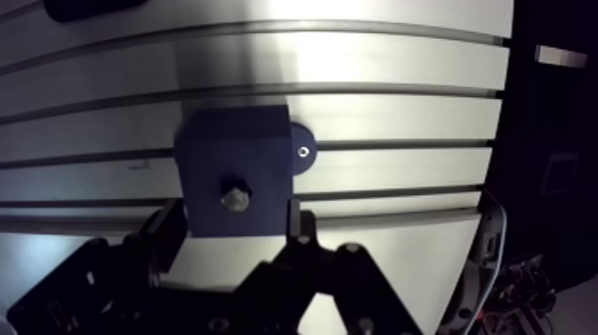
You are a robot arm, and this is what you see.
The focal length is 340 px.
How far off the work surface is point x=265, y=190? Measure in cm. 7.1
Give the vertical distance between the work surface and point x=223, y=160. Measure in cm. 6.9
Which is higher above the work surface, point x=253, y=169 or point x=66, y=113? point x=253, y=169
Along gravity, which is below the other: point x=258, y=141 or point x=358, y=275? point x=258, y=141
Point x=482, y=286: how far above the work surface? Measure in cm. 2.7
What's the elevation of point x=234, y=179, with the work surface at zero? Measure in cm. 7.1
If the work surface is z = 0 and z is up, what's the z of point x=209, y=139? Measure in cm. 6.5
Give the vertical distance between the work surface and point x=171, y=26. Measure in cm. 0.0
